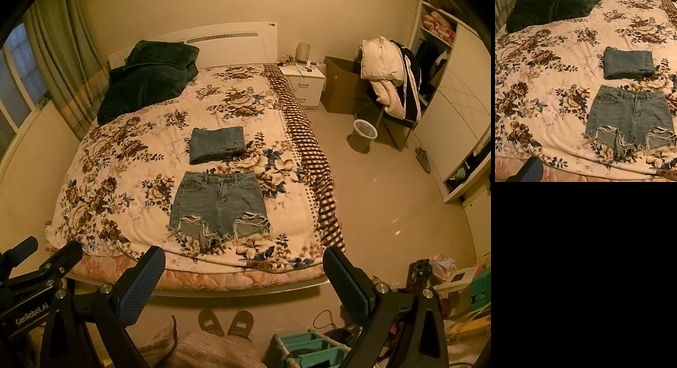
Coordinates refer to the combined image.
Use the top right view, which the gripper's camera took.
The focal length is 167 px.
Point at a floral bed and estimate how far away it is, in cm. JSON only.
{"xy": [522, 92], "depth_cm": 87.6}
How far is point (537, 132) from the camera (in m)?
0.760
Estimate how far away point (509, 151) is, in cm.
71.9
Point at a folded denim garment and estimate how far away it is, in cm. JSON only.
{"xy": [628, 62], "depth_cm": 89.7}
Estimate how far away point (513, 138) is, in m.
0.740
